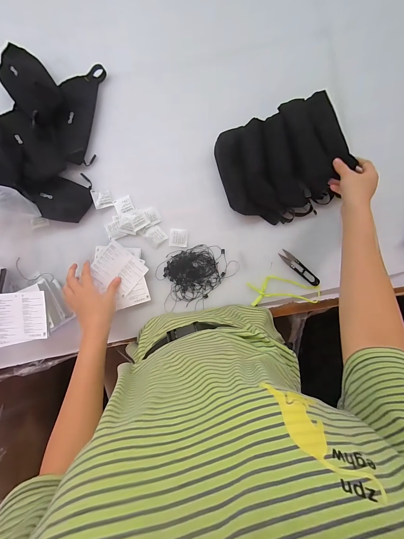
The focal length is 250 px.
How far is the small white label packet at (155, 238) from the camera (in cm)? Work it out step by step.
Edge pixels: (148, 228), (162, 243)
Physical size ≈ 4.7 cm
Size in the image = √((162 - 148)² + (243 - 228)²) = 21 px
Depth = focal length × physical size / size in the image = 250 × 4.7 / 21 = 56.0 cm
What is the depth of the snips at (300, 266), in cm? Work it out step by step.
Edge pixels: (282, 250), (319, 284)
Physical size ≈ 10.8 cm
Size in the image = √((319 - 282)² + (284 - 250)²) = 50 px
Depth = focal length × physical size / size in the image = 250 × 10.8 / 50 = 54.0 cm
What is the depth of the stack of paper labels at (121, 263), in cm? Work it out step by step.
Edge pixels: (116, 241), (116, 309)
Physical size ≈ 14.8 cm
Size in the image = 309 - 241 = 68 px
Depth = focal length × physical size / size in the image = 250 × 14.8 / 68 = 54.4 cm
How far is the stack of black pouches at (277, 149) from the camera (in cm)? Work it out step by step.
Edge pixels: (224, 190), (344, 136)
Physical size ≈ 27.2 cm
Size in the image = √((344 - 224)² + (190 - 136)²) = 132 px
Depth = focal length × physical size / size in the image = 250 × 27.2 / 132 = 51.5 cm
